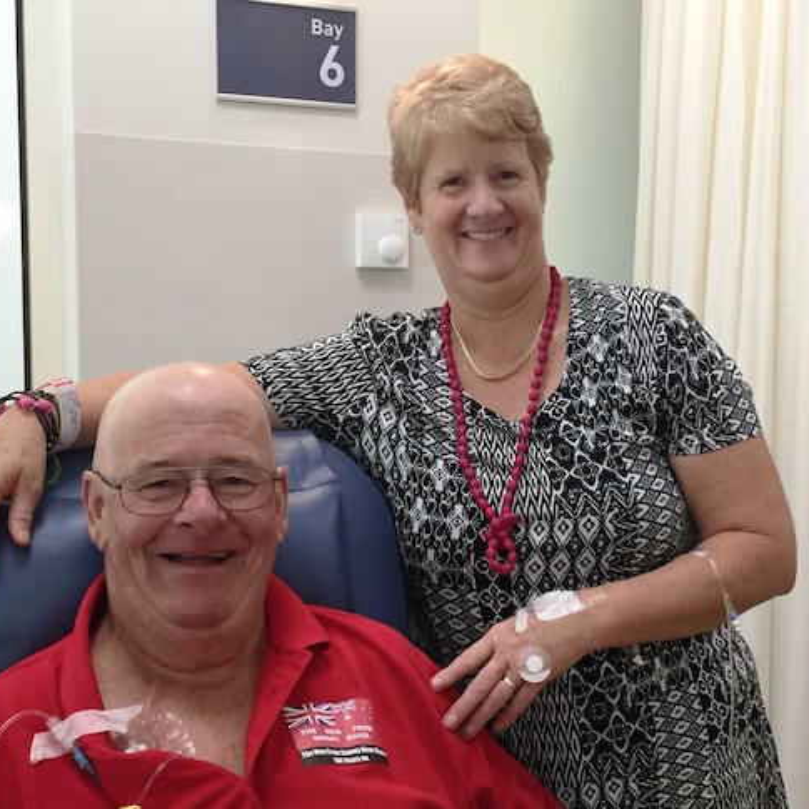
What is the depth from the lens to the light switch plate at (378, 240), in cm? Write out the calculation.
Edge pixels: (382, 212), (382, 269)
Real size parallel to the image plane ≈ 10.8 cm
Size in the image = 269 − 212 = 57 px
Focal length ≈ 1070 px
Depth = focal length × real size / size in the image = 1070 × 10.8 / 57 = 202.7 cm
